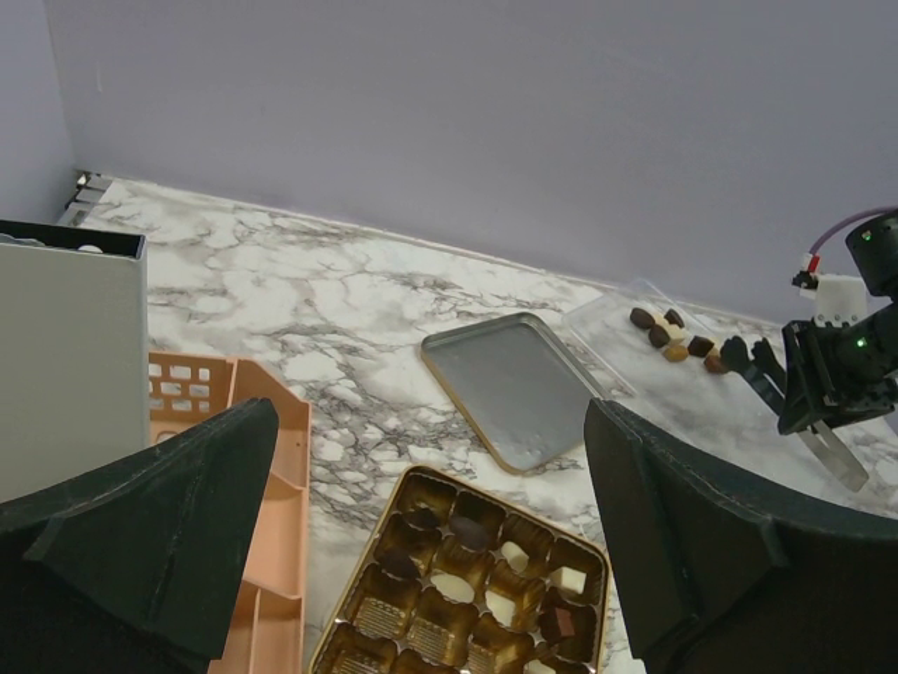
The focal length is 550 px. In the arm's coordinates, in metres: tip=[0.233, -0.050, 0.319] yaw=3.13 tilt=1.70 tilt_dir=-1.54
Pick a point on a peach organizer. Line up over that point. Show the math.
Peach organizer: at (191, 386)
Going straight down, the gripper lands: below the picture
Gap right in the picture ≈ -0.128 m
Gap up in the picture ≈ 0.198 m
Picture right, in the arm's axes = (cos(yaw), sin(yaw)) = (cos(3.13), sin(3.13)) = (-1.000, 0.012)
Picture up, in the arm's axes = (-sin(yaw), cos(yaw)) = (-0.012, -1.000)
Move = gap right × picture right + gap up × picture up = -0.128 × (-1.000, 0.012) + 0.198 × (-0.012, -1.000) = (0.126, -0.200) m
Target = tip + move = (0.233, -0.050) + (0.126, -0.200) = (0.359, -0.250) m
Length of the move = √(0.126² + (-0.200)²) = 0.236 m
Lined up to begin with (within 0.02 m)? 0.236 ≥ 0.02, so no
